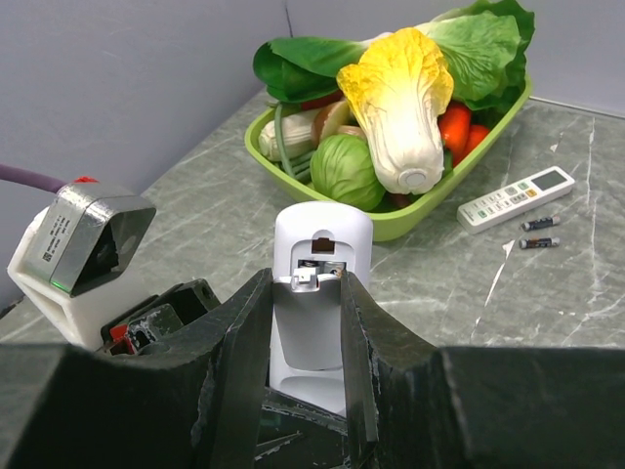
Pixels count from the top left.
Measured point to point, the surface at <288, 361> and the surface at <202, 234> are 39 cm apart.
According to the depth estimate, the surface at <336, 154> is 44 cm from the camera.
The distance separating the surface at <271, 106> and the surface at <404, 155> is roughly 25 cm.
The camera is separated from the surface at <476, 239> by 46 cm.
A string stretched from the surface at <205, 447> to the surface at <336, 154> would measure 40 cm.
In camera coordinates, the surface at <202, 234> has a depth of 53 cm.
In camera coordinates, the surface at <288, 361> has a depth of 17 cm.
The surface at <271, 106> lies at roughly 55 cm from the camera.
